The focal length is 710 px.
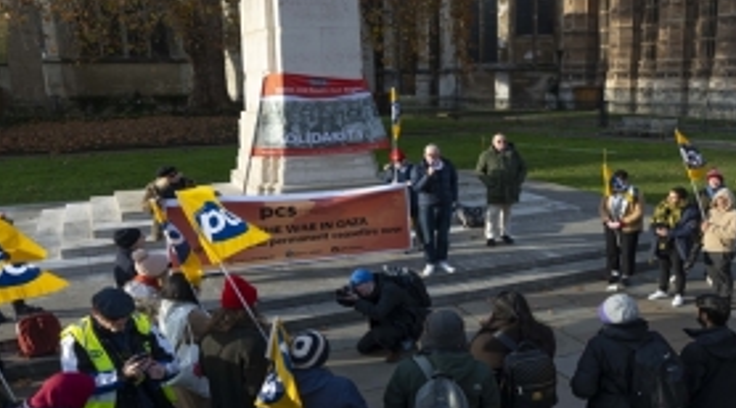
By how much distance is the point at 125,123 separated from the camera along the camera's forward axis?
24.9 m

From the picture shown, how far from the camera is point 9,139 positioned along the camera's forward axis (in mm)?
21977

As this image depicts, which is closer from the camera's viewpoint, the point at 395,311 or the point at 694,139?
the point at 395,311

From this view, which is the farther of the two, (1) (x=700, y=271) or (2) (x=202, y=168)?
(2) (x=202, y=168)

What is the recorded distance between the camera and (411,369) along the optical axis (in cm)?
417

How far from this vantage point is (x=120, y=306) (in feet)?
14.8

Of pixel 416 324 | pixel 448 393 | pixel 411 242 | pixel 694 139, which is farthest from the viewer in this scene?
pixel 694 139

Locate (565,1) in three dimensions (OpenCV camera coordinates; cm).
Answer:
(1192, -1211, 4117)

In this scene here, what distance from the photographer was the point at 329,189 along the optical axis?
10432 mm

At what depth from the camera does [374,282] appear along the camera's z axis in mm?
7264

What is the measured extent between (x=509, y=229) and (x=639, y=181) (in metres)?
6.11

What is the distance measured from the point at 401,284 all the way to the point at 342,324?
3.90 feet

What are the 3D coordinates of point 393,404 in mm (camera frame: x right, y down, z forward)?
(165, 1181, 4203)

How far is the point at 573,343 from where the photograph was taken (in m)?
7.38

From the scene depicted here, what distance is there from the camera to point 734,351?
448 cm

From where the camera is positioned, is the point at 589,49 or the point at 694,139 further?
the point at 589,49

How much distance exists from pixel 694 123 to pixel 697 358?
27602mm

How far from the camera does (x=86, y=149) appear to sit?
2151 centimetres

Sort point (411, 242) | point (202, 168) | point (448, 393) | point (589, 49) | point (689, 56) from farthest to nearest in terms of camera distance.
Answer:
1. point (589, 49)
2. point (689, 56)
3. point (202, 168)
4. point (411, 242)
5. point (448, 393)

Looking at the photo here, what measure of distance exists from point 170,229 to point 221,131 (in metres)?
15.5

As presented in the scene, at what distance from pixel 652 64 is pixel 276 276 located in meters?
33.2

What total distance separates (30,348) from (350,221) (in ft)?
15.8

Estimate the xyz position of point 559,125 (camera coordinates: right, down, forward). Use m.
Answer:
(9.05, -3.65, 32.28)
